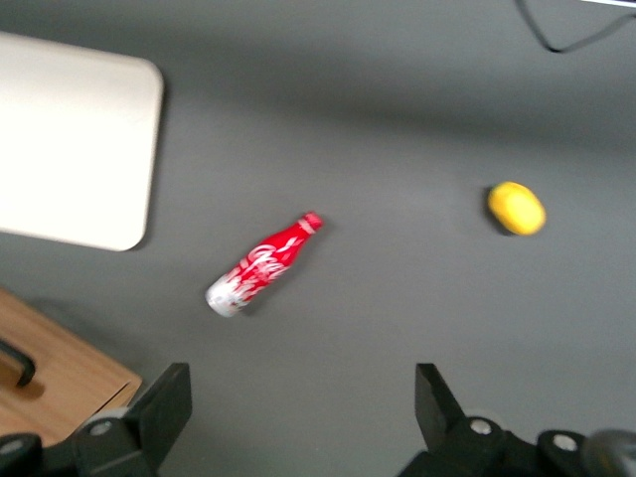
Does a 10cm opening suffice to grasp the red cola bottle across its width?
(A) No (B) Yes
(B) Yes
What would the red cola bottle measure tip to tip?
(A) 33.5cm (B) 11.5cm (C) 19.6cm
(C) 19.6cm
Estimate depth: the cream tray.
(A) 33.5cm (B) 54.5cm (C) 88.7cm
(B) 54.5cm
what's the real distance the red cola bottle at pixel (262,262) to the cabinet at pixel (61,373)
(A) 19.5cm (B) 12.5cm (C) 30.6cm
(C) 30.6cm
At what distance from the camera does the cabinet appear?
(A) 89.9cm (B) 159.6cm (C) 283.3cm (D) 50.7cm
(D) 50.7cm
